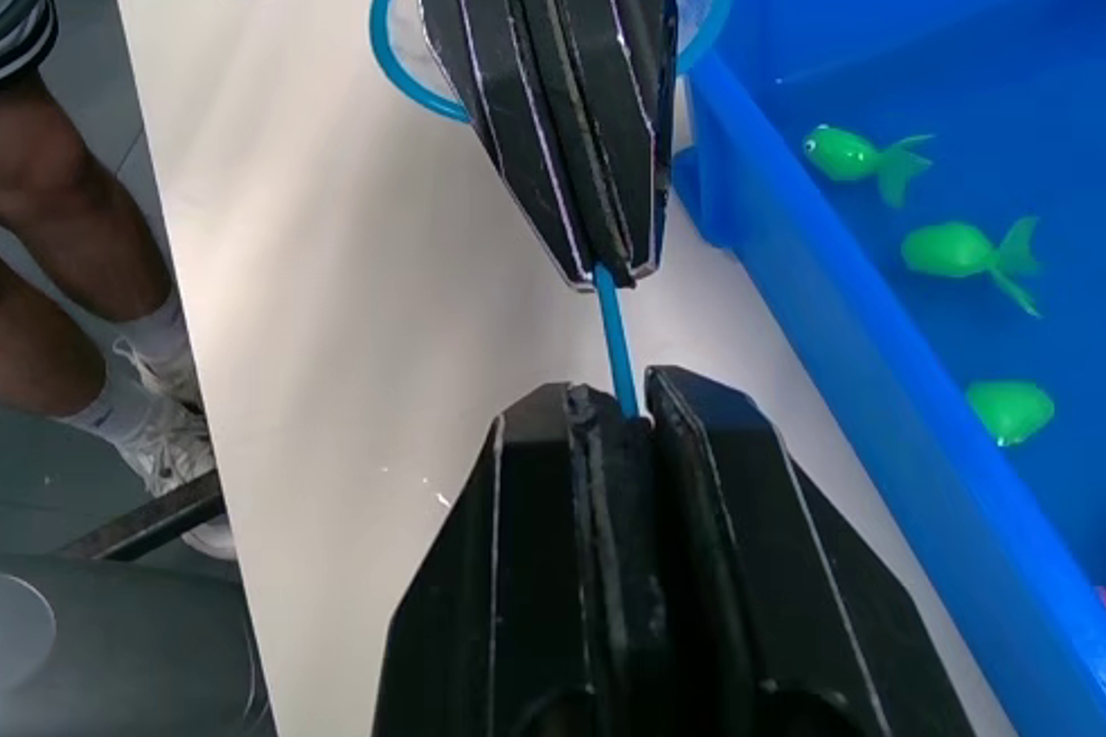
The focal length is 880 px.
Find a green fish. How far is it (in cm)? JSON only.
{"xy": [951, 249], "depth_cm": 24.8}
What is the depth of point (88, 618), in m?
0.353
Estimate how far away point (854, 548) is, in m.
0.066
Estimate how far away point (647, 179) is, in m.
0.109
